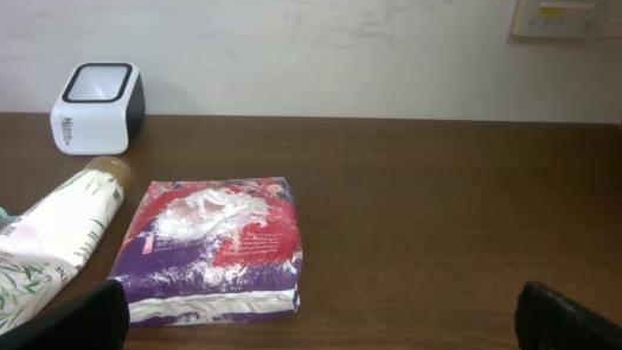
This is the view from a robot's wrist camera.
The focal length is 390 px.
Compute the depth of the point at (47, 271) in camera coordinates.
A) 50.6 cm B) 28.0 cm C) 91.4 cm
B
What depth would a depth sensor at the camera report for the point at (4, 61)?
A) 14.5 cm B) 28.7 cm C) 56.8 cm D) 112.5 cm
C
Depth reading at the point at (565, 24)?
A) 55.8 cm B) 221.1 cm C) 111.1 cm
A
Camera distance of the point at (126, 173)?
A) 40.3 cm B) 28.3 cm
A
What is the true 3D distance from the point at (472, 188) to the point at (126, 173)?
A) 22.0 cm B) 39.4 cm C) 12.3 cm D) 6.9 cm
B
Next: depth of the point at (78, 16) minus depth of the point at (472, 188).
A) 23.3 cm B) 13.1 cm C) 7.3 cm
C
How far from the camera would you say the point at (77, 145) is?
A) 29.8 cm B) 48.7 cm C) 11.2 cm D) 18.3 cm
B
